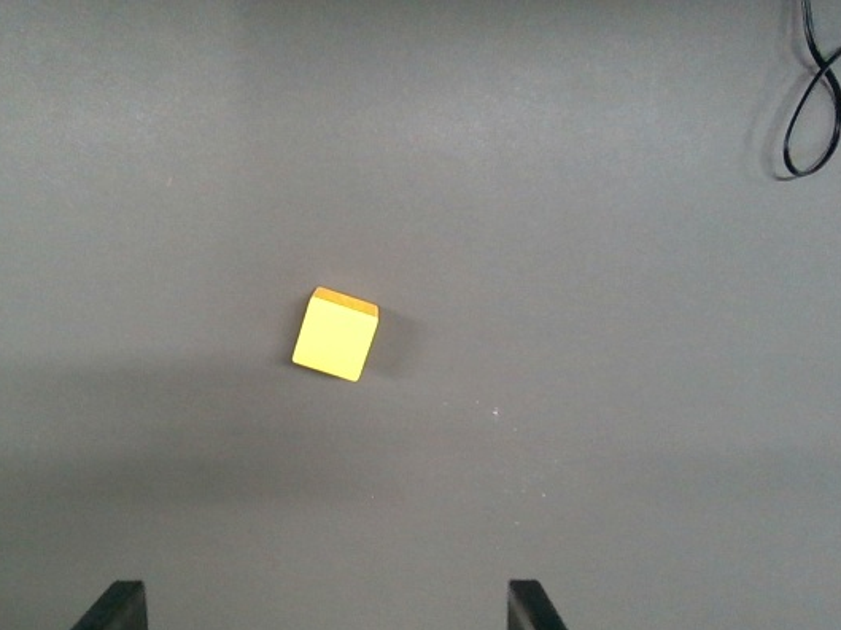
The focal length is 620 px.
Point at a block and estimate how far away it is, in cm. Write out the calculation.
Location: (334, 334)
Endpoints: (301, 323), (373, 345)
Size in pixels = sqrt((373 - 301)^2 + (345 - 323)^2) = 75 px
True size: about 5.3 cm
Distance from the camera = focal length * true size / size in pixels = 620 * 5.3 / 75 = 43.8 cm
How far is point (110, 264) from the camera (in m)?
0.478
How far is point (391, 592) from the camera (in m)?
0.559
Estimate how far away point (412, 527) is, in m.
0.540
